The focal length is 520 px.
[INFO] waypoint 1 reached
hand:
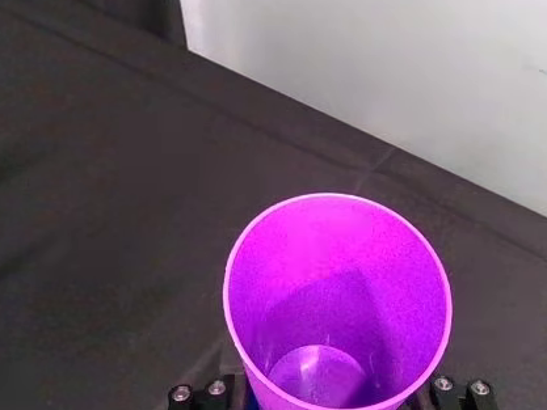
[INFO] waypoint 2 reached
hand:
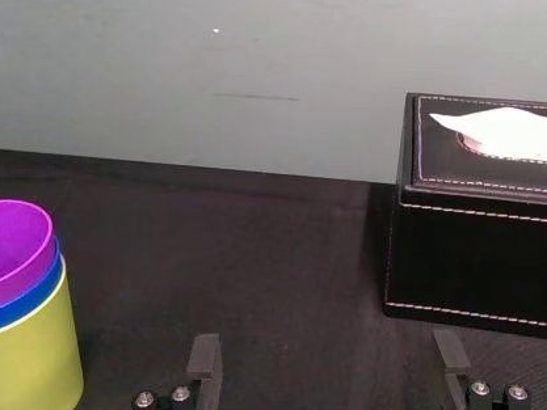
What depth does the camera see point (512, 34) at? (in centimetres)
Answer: Roughly 57.7 centimeters
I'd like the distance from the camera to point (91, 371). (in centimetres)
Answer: Roughly 29.2 centimeters
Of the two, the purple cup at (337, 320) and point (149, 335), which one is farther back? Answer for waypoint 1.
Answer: Point (149, 335)
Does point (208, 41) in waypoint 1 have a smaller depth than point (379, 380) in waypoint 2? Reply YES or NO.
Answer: NO
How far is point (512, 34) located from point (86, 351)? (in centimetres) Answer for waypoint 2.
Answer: Roughly 54.9 centimeters
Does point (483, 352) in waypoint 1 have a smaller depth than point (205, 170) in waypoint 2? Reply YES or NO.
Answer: YES
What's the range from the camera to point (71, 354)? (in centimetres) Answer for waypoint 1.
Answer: Roughly 31.5 centimeters
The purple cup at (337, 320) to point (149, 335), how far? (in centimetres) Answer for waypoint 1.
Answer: Roughly 16.5 centimeters
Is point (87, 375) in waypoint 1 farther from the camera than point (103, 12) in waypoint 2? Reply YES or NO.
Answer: NO
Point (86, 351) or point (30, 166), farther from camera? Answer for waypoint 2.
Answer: Point (30, 166)
